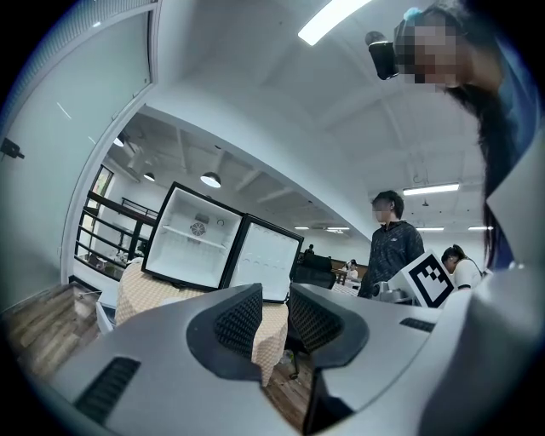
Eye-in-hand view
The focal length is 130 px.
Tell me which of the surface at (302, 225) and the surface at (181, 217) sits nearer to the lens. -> The surface at (181, 217) is nearer.
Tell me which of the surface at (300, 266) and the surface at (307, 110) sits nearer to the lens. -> The surface at (300, 266) is nearer.
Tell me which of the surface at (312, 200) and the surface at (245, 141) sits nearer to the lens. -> The surface at (245, 141) is nearer.
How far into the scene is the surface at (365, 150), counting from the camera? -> Roughly 2.32 m.
